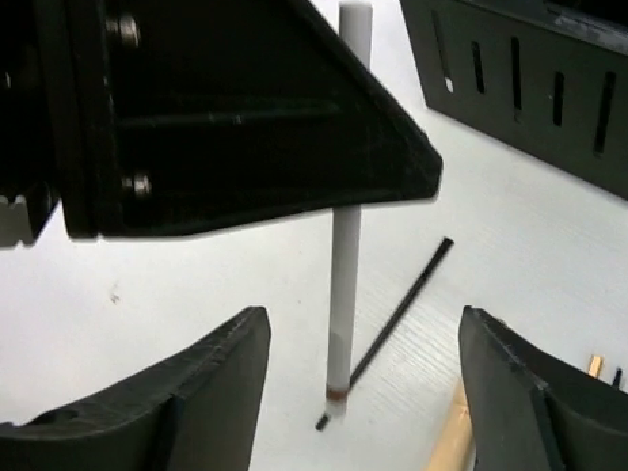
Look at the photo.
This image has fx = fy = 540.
> If the image were displayed upside down on a monitor, which of the thin black brush @ (400, 314) or the tan tube @ (441, 470) would a viewer see further up the screen?
the tan tube
> If you covered the half of the photo that does show the part of the black organizer @ (543, 71), which half would stay visible, right or left?
left
> If you counted objects on each side of the photo's vertical midline, which side's count, right or left, would include the tan tube @ (441, 470)?
right
